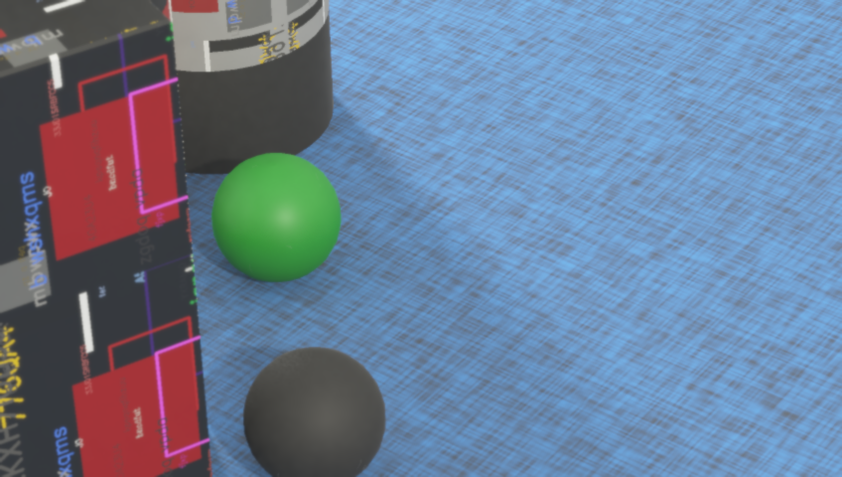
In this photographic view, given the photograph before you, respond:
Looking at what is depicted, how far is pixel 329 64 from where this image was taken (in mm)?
885

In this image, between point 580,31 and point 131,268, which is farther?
point 580,31

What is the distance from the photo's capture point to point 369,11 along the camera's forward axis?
953mm

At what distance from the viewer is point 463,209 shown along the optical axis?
2.799 ft

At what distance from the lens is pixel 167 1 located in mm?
670

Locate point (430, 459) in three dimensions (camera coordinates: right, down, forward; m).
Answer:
(0.003, 0.063, 0.754)

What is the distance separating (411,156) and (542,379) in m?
0.12

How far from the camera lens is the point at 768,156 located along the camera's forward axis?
874 millimetres

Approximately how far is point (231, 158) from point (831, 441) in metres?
0.23

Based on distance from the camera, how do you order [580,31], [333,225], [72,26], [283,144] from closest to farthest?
[72,26] < [333,225] < [283,144] < [580,31]

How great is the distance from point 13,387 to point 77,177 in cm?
5.2

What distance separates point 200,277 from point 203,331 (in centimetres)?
2.7

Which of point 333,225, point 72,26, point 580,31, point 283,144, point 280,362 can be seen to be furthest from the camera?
point 580,31

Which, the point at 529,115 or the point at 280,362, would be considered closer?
the point at 280,362

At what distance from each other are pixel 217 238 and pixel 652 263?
0.14 metres

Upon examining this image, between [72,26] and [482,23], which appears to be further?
[482,23]

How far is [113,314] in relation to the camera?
0.59 m

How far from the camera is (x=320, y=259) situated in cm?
81.0

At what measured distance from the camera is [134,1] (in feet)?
1.84

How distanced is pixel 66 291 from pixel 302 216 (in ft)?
0.74

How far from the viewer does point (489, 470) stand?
750mm

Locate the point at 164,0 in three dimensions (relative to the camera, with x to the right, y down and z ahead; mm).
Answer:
(-64, -60, 666)

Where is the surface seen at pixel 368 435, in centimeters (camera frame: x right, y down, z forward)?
(-1.4, 5.4, 72.7)
